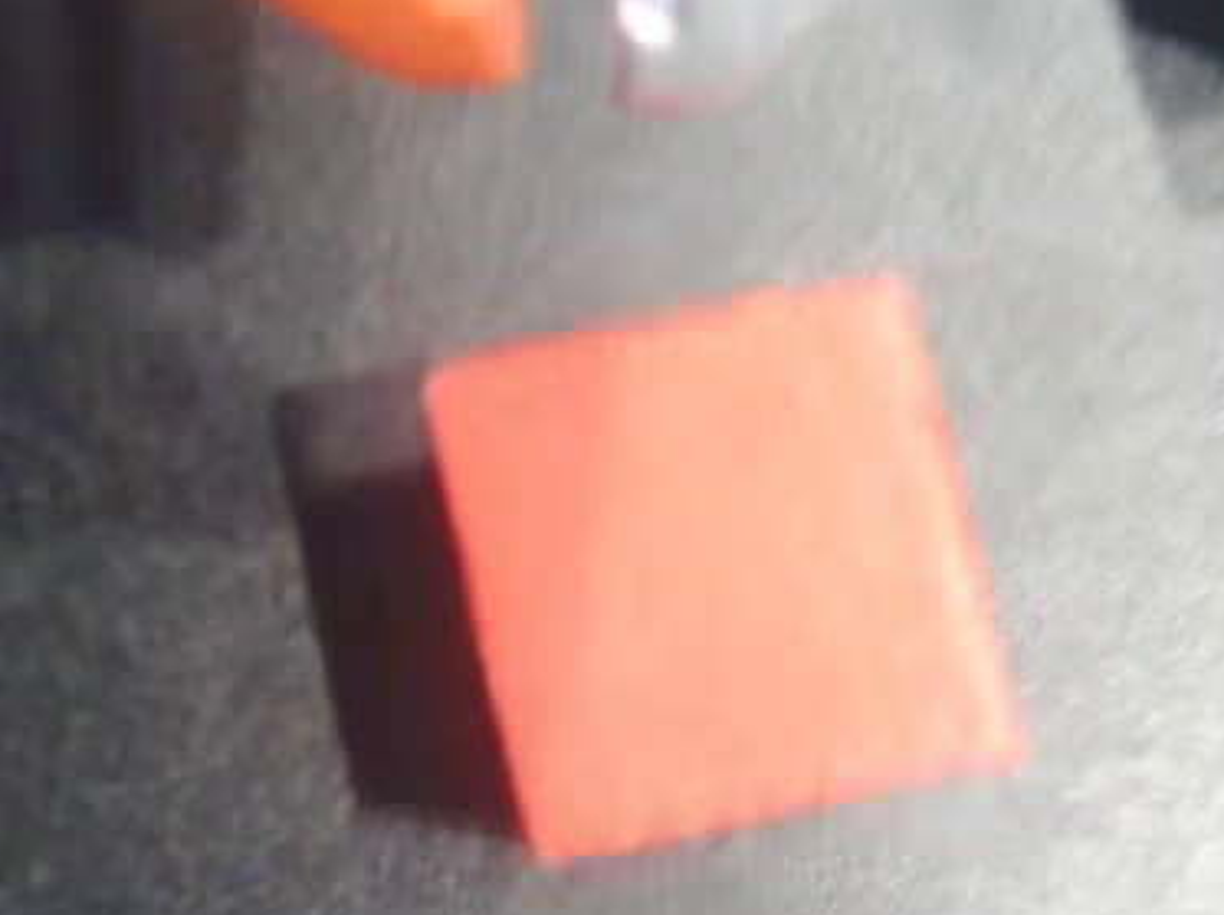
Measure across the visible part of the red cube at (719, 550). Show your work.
Physical size ≈ 2.8 cm
Edges: (669, 318), (777, 815)
Size in the image = √((777 - 669)² + (815 - 318)²) = 509 px
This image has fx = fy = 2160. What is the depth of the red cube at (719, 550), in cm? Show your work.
Distance = focal length · physical size / size in the image = 2160 · 2.8 / 509 = 11.9 cm
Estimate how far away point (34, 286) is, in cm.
14.9
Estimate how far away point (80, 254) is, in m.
0.149
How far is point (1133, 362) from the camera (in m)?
0.149
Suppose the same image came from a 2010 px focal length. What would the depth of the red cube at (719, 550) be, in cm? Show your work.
Distance = focal length · physical size / size in the image = 2010 · 2.8 / 509 = 11.1 cm
